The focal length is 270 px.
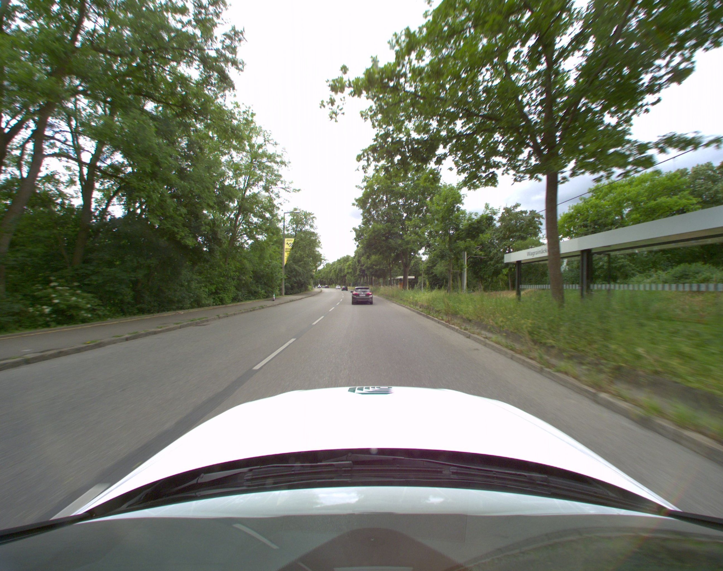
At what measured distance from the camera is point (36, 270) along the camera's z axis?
11.2 meters

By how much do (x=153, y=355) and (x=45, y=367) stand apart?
174 cm

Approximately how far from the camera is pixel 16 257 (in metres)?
8.68

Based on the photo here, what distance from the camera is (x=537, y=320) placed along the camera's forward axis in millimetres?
6142

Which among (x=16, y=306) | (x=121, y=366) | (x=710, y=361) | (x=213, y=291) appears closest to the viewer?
(x=710, y=361)

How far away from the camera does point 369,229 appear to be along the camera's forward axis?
87.3ft

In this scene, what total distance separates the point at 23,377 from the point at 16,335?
4.39 m

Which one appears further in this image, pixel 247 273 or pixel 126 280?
pixel 247 273

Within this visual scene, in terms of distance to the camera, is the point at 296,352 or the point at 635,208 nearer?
the point at 296,352

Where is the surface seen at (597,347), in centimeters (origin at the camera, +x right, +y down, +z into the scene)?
(353, 97, 414)

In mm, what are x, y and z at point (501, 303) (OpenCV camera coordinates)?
(3892, 569, 7823)

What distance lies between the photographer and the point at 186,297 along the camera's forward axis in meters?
14.7

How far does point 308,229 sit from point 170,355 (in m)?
44.6

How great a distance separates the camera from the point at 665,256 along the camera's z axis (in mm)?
23820

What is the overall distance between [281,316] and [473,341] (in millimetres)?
9919

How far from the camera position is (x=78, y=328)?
8.99 meters

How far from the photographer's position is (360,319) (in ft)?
40.6

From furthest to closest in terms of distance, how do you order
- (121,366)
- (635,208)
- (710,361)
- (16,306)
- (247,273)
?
(635,208) > (247,273) > (16,306) > (121,366) > (710,361)

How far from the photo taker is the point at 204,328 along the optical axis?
10.2 m

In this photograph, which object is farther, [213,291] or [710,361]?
[213,291]

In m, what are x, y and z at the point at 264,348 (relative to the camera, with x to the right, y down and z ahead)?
(-2.56, 1.60, 6.81)

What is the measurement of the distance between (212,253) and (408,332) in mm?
10872

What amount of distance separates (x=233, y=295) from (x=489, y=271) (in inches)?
1425
